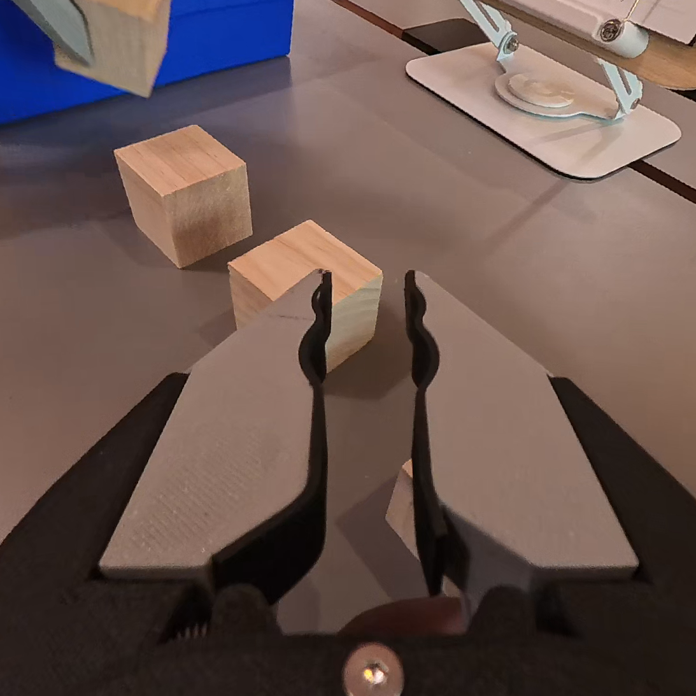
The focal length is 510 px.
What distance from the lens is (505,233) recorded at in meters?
0.338

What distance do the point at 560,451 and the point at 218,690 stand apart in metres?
0.056

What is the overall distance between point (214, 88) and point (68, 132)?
124 mm

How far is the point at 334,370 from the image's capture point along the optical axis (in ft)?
0.852

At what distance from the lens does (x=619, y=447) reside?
79 millimetres

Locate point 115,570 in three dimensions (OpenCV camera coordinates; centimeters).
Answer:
(-2.8, 2.7, 6.6)

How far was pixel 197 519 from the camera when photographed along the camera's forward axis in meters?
0.071

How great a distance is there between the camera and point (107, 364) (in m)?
0.254

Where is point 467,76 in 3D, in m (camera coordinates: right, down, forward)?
(0.117, -0.263, 0.477)

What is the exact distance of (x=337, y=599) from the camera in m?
0.195

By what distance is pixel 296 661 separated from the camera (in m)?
0.053

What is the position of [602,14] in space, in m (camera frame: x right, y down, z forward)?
(0.148, -0.194, 0.281)

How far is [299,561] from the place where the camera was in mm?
75

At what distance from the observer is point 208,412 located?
0.088 metres
